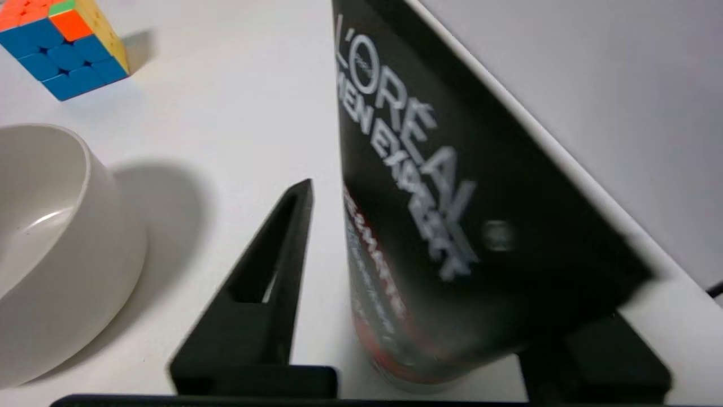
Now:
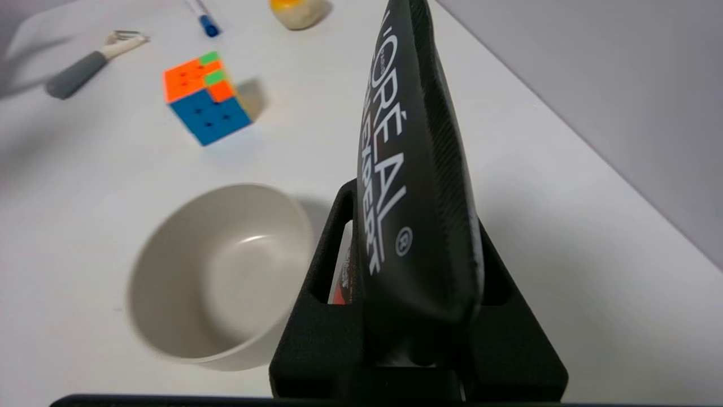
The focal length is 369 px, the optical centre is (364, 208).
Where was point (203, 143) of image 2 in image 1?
[59, 98]
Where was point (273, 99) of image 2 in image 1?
[162, 50]
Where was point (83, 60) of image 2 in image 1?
out of view
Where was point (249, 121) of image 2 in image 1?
[126, 74]
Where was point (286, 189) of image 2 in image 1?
[144, 152]
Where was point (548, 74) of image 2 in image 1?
[480, 20]
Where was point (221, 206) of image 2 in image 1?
[8, 158]
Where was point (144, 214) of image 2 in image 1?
out of view
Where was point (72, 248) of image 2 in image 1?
out of view
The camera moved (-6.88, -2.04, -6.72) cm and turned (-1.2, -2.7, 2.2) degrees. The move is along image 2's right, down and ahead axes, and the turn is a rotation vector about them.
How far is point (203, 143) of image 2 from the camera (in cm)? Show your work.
Match in image 1: (59, 98)
Lens distortion: small
Corrected for the turn = (59, 98) rotated by (1.2, 2.7, -2.2) degrees = (82, 105)
Disparity in x = 82 − 203 = -121 px
Pixels from centre = 82 − 364 = -282 px
Depth = (focal length × move right − pixels from centre × move ahead) / disparity = (369 × (-6.88) − (-282) × (-6.72)) / (-121) = (-2538.72 − 1895.04) / (-121) = -4433.76 / (-121) = 36.6 cm
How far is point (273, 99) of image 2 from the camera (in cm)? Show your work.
Match in image 1: (162, 50)
Lens distortion: small
Corrected for the turn = (162, 50) rotated by (1.2, 2.7, -2.2) degrees = (176, 52)
Disparity in x = 176 − 273 = -97 px
Pixels from centre = 176 − 364 = -188 px
Depth = (focal length × move right − pixels from centre × move ahead) / disparity = (369 × (-6.88) − (-188) × (-6.72)) / (-97) = (-2538.72 − 1263.36) / (-97) = -3802.08 / (-97) = 39.2 cm
